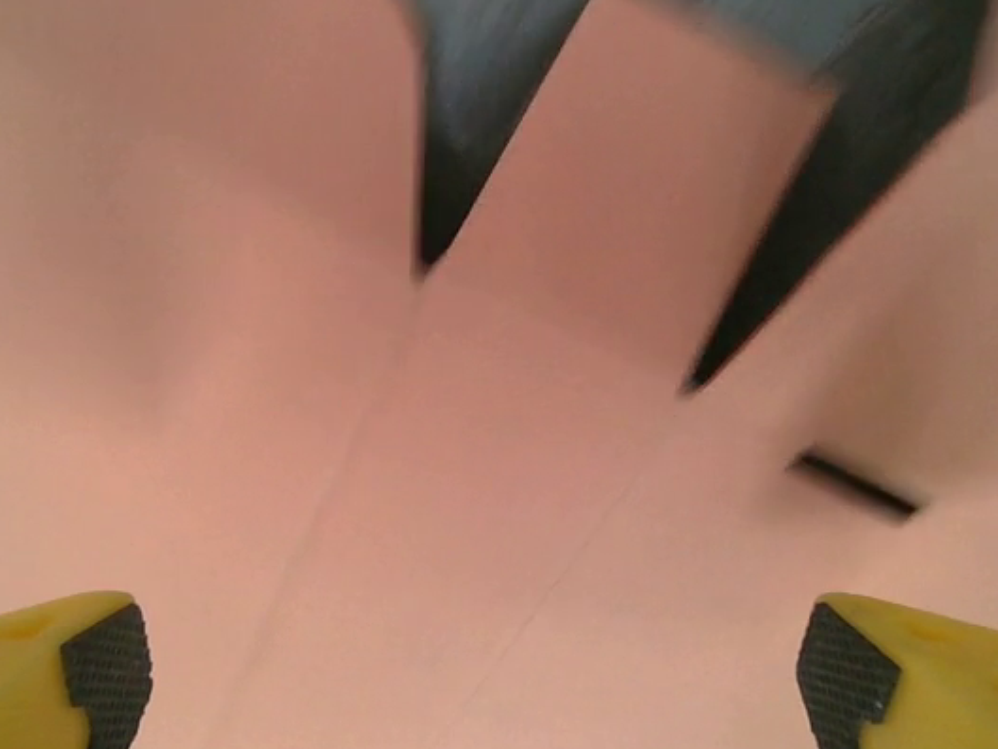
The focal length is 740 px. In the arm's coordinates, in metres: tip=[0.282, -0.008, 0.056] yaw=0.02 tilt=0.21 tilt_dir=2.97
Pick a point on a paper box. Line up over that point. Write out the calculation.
Paper box: at (425, 470)
Spot straight below the gripper: (518, 457)
Gap right in the image ≈ -0.017 m
Gap up in the image ≈ -0.005 m
Image right, in the arm's axes = (cos(yaw), sin(yaw)) = (cos(0.02), sin(0.02)) = (1.000, 0.020)
Image up, in the arm's axes = (-sin(yaw), cos(yaw)) = (-0.020, 1.000)
Move = gap right * image right + gap up * image up = -0.017 * (1.000, 0.020) + (-0.005) * (-0.020, 1.000) = (-0.017, -0.005) m
New position = tip + move = (0.282, -0.008) + (-0.017, -0.005) = (0.265, -0.013) m
Distance to move = sqrt((-0.017)^2 + (-0.005)^2) = 0.018 m
Lined up to begin with (within 0.02 m)? 0.018 < 0.02, so yes
